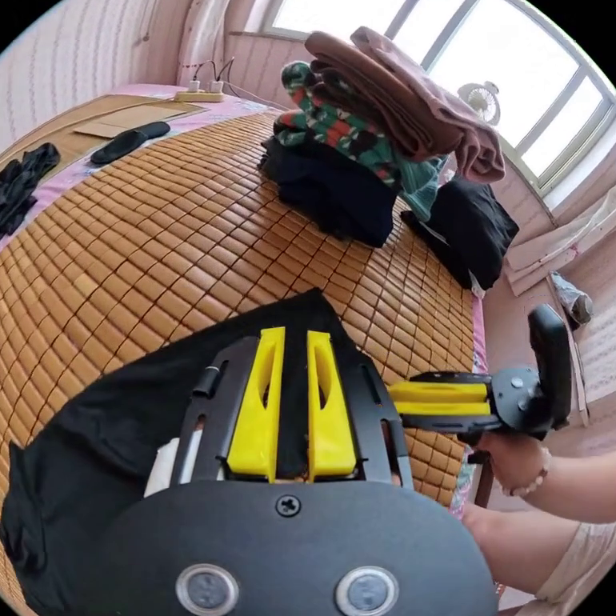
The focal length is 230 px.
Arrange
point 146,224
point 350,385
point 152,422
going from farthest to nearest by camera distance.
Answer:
point 146,224 → point 152,422 → point 350,385

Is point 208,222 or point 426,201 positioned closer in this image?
point 208,222

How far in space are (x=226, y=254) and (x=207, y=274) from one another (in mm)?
49

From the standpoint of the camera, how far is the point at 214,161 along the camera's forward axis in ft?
1.52

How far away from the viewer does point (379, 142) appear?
345 millimetres

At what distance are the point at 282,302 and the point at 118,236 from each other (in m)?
0.30

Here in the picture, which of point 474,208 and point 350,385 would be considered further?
point 474,208

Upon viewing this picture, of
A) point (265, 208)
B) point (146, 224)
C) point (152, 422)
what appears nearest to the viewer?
point (152, 422)

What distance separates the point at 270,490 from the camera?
0.04 metres

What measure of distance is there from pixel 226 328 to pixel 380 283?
0.29 meters

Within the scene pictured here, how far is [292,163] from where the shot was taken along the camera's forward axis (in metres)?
0.41

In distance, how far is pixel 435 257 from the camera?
570 mm

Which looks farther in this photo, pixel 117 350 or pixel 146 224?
pixel 146 224

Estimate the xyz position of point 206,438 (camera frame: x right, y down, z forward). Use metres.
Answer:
(-0.032, 0.041, 0.060)

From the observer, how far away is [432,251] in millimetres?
578

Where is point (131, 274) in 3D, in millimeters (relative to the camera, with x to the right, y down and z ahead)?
(-257, -56, 268)

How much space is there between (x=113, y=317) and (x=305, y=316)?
0.27m

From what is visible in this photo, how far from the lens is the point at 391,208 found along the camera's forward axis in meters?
0.46

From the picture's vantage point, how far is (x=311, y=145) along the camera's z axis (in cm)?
40.2

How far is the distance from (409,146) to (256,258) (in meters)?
0.31

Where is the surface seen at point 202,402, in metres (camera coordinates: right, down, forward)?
(-0.038, 0.034, 0.072)

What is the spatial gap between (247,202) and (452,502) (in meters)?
0.69

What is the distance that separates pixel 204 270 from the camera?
313mm
